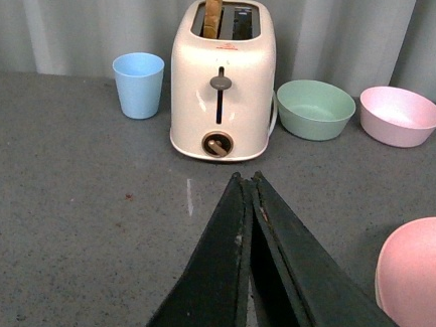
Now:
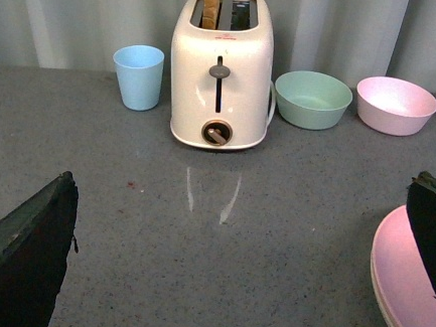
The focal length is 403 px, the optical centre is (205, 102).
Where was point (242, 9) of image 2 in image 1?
[244, 17]
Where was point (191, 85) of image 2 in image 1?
[192, 95]
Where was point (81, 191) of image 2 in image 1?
[77, 204]
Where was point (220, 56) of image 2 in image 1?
[221, 67]
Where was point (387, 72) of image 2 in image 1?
[390, 82]
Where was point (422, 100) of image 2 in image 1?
[427, 111]
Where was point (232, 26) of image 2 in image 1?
[233, 35]
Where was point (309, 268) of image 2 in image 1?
hidden
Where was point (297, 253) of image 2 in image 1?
hidden
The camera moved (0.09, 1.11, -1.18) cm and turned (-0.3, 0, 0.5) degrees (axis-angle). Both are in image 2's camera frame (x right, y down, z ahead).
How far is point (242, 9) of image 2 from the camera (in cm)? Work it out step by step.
Match in image 1: (244, 17)
Lens distortion: small
With the camera's turn undone = (244, 17) rotated by (0.3, 0, -0.5) degrees = (243, 14)
Disparity in y = 14 - 9 = 5 px, too small to triangulate
Depth ≈ 59.7 cm
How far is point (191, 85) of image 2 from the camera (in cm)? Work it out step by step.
Match in image 1: (192, 95)
Lens distortion: small
With the camera's turn undone = (192, 95) rotated by (0.3, 0, -0.5) degrees = (192, 93)
Disparity in y = 93 - 85 = 8 px, too small to triangulate
Depth ≈ 49.9 cm
